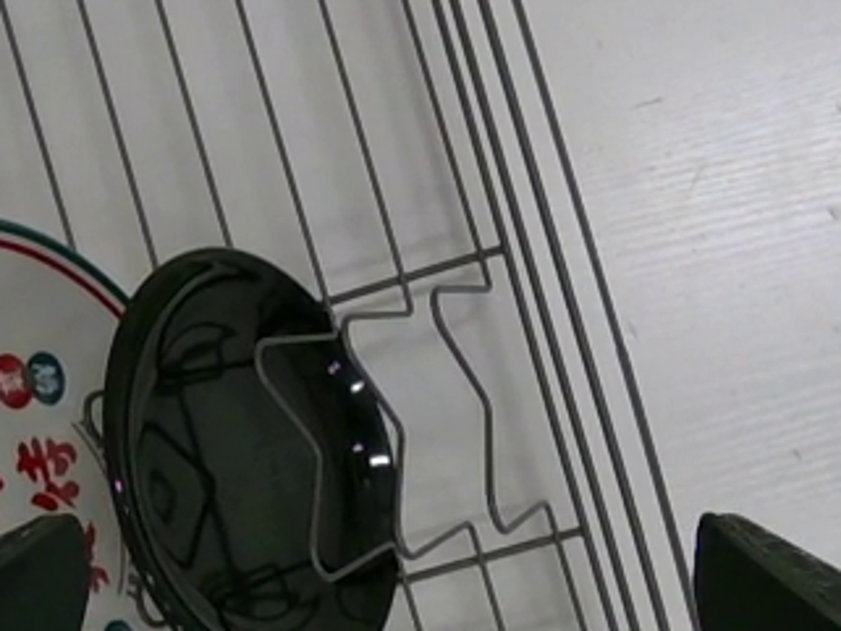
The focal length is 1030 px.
Dragging the rack at [142, 19] to the right in the image: toward the centre or away from the centre? -> Toward the centre.
Someone facing the camera is told to glance toward the black plate at [218, 305]. With 12 o'clock straight ahead, should they glance nearer 3 o'clock or 9 o'clock? -> 3 o'clock.
